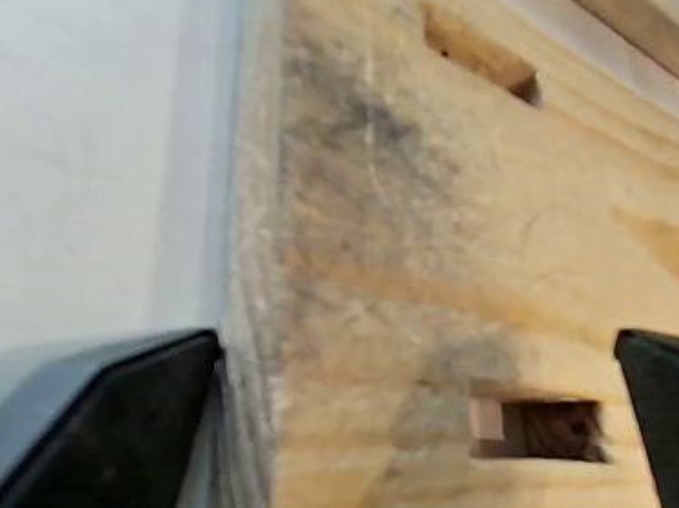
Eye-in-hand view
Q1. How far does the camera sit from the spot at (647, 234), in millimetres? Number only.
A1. 141

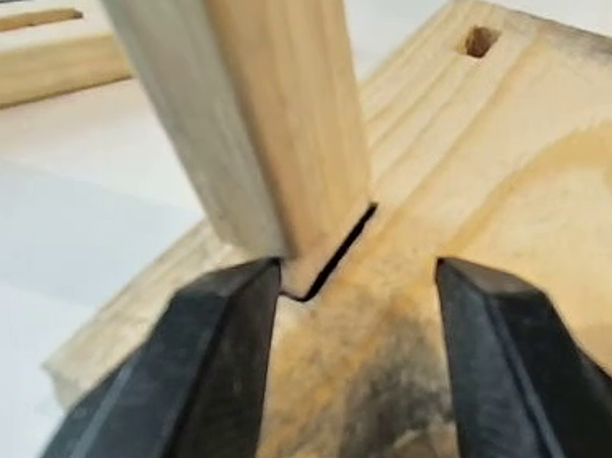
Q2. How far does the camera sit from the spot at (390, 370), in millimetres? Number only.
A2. 99

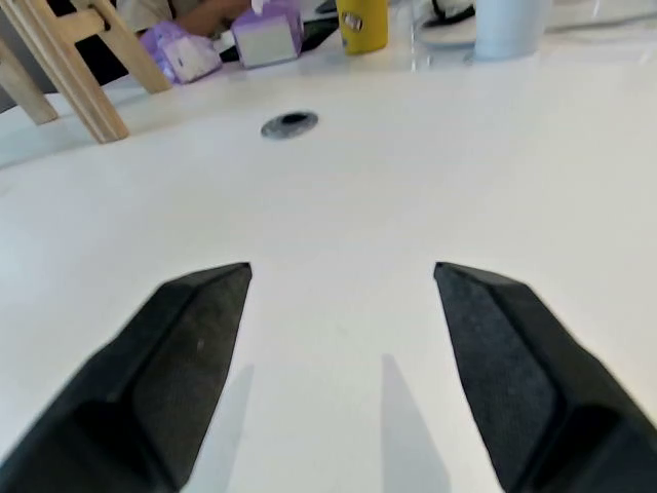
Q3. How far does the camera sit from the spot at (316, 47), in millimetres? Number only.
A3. 570

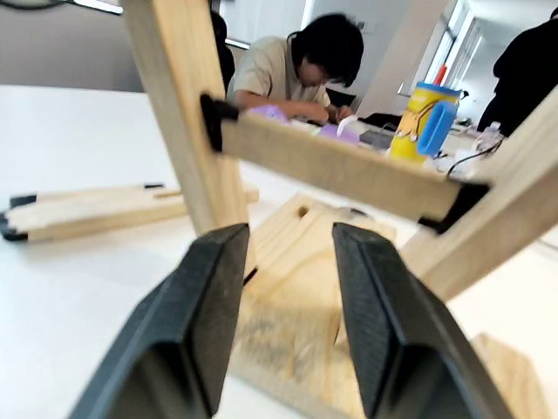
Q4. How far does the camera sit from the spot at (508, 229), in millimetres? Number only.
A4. 86

